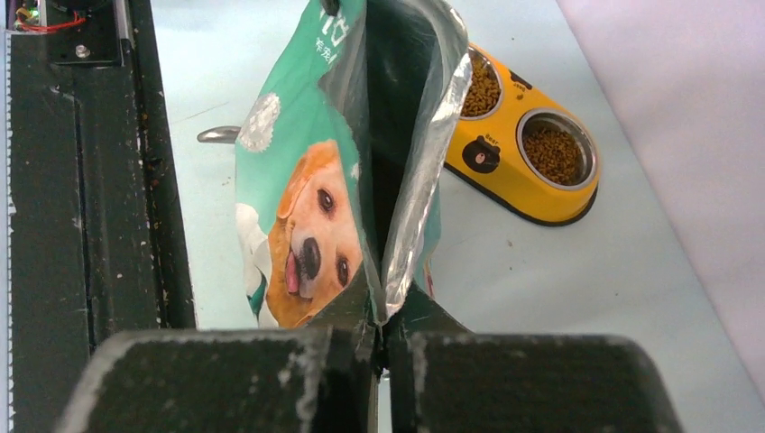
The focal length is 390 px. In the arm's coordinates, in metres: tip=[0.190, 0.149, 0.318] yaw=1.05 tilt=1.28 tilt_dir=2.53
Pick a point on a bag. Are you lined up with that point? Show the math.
Bag: pixel (304, 135)
Spot straight below the gripper: (301, 333)
Gap right in the image: about -0.032 m
Gap up in the image: about 0.080 m
Image right, in the arm's axes = (cos(yaw), sin(yaw)) = (cos(1.05), sin(1.05)) = (0.498, 0.867)
Image up, in the arm's axes = (-sin(yaw), cos(yaw)) = (-0.867, 0.498)
Move = gap right * image right + gap up * image up = -0.032 * (0.498, 0.867) + 0.080 * (-0.867, 0.498) = (-0.085, 0.012) m
Goal = tip + move = (0.190, 0.149) + (-0.085, 0.012) = (0.105, 0.161) m
Length of the move = sqrt((-0.085)^2 + 0.012^2) = 0.086 m
Lined up (within 0.02 m)? 0.086 >= 0.02, so no
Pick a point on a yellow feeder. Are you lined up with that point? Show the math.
Yellow feeder: pixel (490, 160)
Spot straight below the gripper: (301, 333)
Gap right in the image: about 0.228 m
Gap up in the image: about 0.228 m
Image right, in the arm's axes = (cos(yaw), sin(yaw)) = (cos(1.05), sin(1.05)) = (0.498, 0.867)
Image up, in the arm's axes = (-sin(yaw), cos(yaw)) = (-0.867, 0.498)
Move = gap right * image right + gap up * image up = 0.228 * (0.498, 0.867) + 0.228 * (-0.867, 0.498) = (-0.084, 0.311) m
Goal = tip + move = (0.190, 0.149) + (-0.084, 0.311) = (0.106, 0.460) m
Length of the move = sqrt((-0.084)^2 + 0.311^2) = 0.322 m
Lined up (within 0.02 m)? 0.322 >= 0.02, so no
